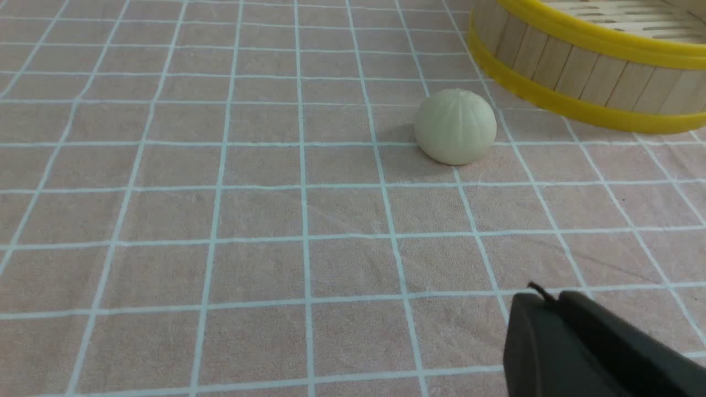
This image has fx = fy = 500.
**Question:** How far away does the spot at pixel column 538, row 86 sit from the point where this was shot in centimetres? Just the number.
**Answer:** 36.5

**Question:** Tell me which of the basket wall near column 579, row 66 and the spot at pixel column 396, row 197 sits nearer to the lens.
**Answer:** spot at pixel column 396, row 197

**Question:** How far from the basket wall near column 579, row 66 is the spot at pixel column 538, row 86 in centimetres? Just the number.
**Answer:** 3.2

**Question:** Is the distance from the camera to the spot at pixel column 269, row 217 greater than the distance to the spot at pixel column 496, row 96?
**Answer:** No

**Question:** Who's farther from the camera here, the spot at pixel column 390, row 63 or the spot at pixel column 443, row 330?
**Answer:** spot at pixel column 390, row 63

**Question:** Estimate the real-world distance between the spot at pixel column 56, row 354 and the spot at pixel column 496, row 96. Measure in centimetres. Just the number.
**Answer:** 32.1

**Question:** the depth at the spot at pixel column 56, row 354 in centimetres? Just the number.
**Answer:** 20.9

